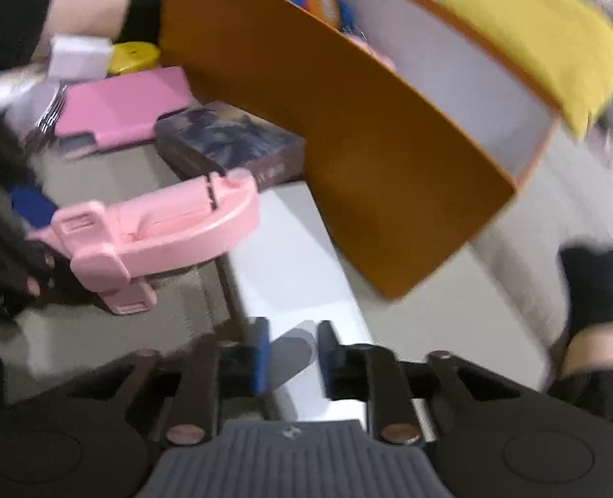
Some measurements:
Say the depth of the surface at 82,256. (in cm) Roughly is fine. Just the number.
14
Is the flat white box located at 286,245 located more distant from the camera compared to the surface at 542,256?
No.
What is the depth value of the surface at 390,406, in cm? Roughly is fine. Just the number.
7
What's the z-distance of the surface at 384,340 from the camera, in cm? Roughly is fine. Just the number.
22
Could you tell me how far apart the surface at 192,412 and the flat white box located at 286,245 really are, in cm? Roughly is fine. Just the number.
14
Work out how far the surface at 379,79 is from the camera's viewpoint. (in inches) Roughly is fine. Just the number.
6
